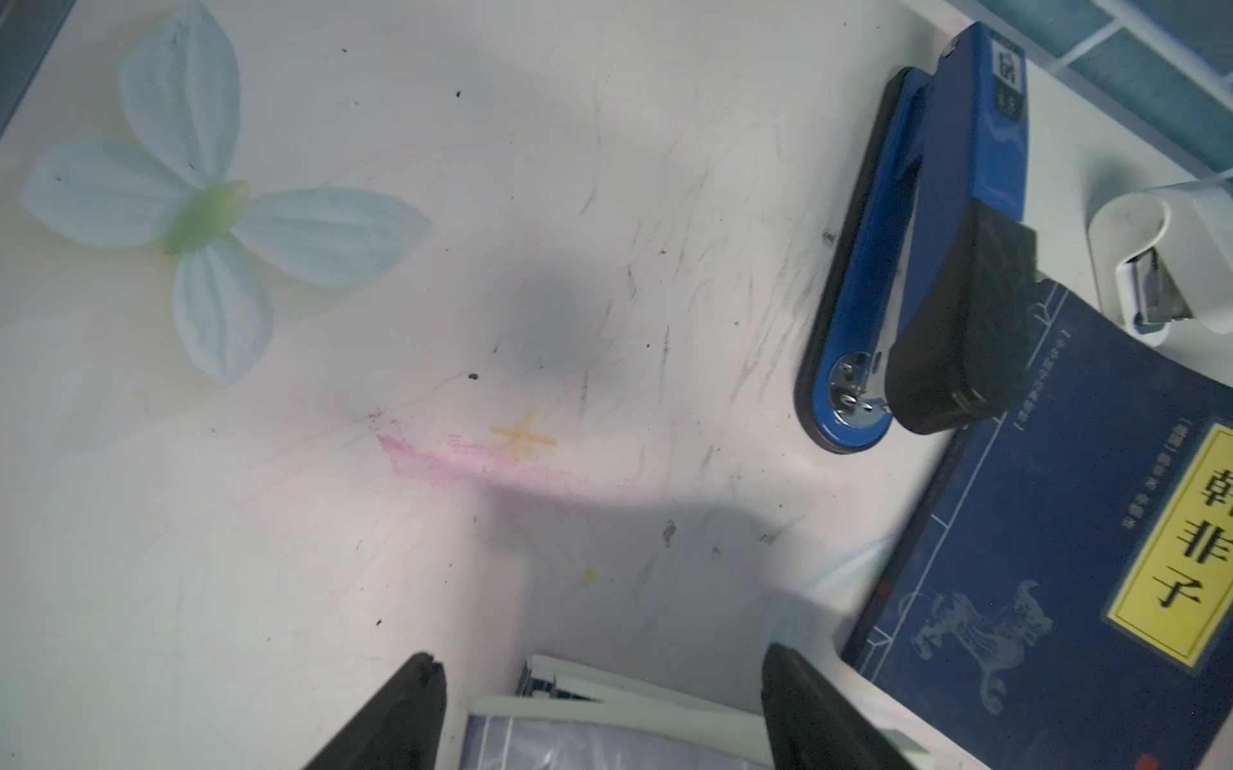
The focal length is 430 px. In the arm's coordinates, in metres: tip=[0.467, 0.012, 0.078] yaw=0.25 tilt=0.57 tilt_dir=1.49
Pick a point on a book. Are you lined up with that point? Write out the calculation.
Book: at (1042, 621)
Going straight down, the gripper lands at: (567, 569)
Offset right in the image ≈ 0.197 m
Offset up in the image ≈ -0.026 m
Image right, in the arm's axes = (cos(yaw), sin(yaw)) = (cos(0.25), sin(0.25)) = (0.969, 0.247)
Image up, in the arm's axes = (-sin(yaw), cos(yaw)) = (-0.247, 0.969)
Move = offset right * image right + offset up * image up = 0.197 * (0.969, 0.247) + (-0.026) * (-0.247, 0.969) = (0.197, 0.023) m
Target = tip + move = (0.467, 0.012) + (0.197, 0.023) = (0.664, 0.035) m
Length of the move = sqrt(0.197^2 + 0.023^2) = 0.198 m
Lined up (within 0.02 m)? 0.198 >= 0.02, so no
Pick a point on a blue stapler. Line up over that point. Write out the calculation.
Blue stapler: at (922, 357)
Going straight down, the gripper lands at: (567, 569)
Offset right in the image ≈ 0.100 m
Offset up in the image ≈ 0.067 m
Image right, in the arm's axes = (cos(yaw), sin(yaw)) = (cos(0.25), sin(0.25)) = (0.969, 0.247)
Image up, in the arm's axes = (-sin(yaw), cos(yaw)) = (-0.247, 0.969)
Move = offset right * image right + offset up * image up = 0.100 * (0.969, 0.247) + 0.067 * (-0.247, 0.969) = (0.080, 0.090) m
Target = tip + move = (0.467, 0.012) + (0.080, 0.090) = (0.547, 0.102) m
Length of the move = sqrt(0.080^2 + 0.090^2) = 0.120 m
Already lined up (within 0.02 m)? 0.120 >= 0.02, so no
